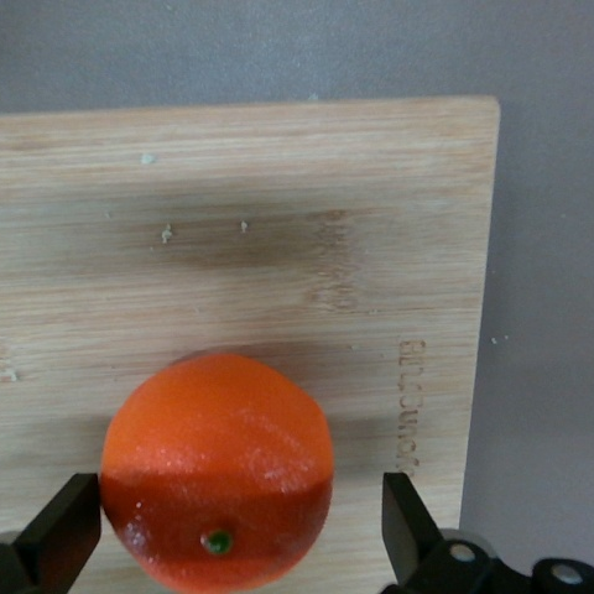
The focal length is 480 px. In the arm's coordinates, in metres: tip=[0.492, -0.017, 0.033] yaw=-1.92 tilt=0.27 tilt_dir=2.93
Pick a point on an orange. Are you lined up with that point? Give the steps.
Orange: at (217, 469)
Spot straight below the gripper: (242, 483)
Error right in the picture ≈ -0.006 m
Error up in the picture ≈ 0.028 m
Picture right, in the arm's axes = (cos(yaw), sin(yaw)) = (cos(-1.92), sin(-1.92)) = (-0.342, -0.940)
Picture up, in the arm's axes = (-sin(yaw), cos(yaw)) = (0.940, -0.342)
Move = error right * picture right + error up * picture up = -0.006 * (-0.342, -0.940) + 0.028 * (0.940, -0.342) = (0.028, -0.004) m
Target = tip + move = (0.492, -0.017) + (0.028, -0.004) = (0.520, -0.021) m
Distance to move = sqrt(0.028^2 + (-0.004)^2) = 0.028 m
Lined up (within 0.02 m)? 0.028 >= 0.02, so no
